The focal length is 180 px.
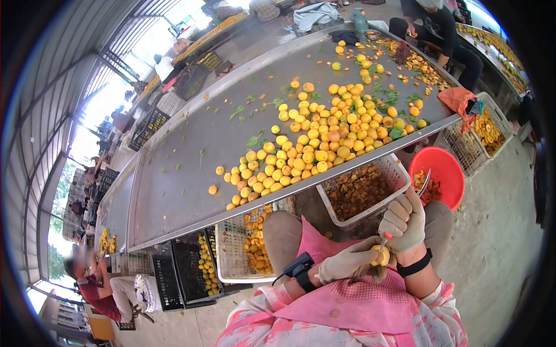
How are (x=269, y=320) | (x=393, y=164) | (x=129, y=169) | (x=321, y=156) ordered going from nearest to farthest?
(x=269, y=320)
(x=321, y=156)
(x=393, y=164)
(x=129, y=169)

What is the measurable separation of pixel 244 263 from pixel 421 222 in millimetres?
917

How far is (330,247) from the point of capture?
2.074 feet

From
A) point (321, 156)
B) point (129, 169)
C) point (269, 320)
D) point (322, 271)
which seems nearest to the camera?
point (269, 320)

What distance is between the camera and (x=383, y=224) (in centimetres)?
27.3

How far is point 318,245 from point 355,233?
0.980 feet

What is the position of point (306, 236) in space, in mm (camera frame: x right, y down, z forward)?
(97, 171, 562)

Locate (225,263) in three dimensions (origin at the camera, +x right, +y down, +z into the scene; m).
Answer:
(-0.258, 0.405, 0.816)

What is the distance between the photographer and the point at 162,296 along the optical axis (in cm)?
87.9

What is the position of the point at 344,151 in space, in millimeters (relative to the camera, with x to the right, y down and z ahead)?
(210, -103, 516)

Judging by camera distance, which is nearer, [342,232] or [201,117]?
[342,232]

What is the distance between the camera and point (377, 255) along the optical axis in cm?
26.9

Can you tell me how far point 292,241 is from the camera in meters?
0.514

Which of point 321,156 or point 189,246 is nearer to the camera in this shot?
point 321,156

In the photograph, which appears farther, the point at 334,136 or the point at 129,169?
the point at 129,169

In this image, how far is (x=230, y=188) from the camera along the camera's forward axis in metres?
0.726

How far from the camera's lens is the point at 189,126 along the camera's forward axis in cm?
112.2

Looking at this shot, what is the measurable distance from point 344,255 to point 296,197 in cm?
71.8

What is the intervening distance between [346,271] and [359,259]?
0.115ft

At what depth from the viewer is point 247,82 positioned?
0.999 meters

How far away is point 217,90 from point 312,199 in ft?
3.309

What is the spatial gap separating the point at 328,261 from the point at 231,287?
0.667 m

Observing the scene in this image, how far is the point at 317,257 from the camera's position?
1.690 ft
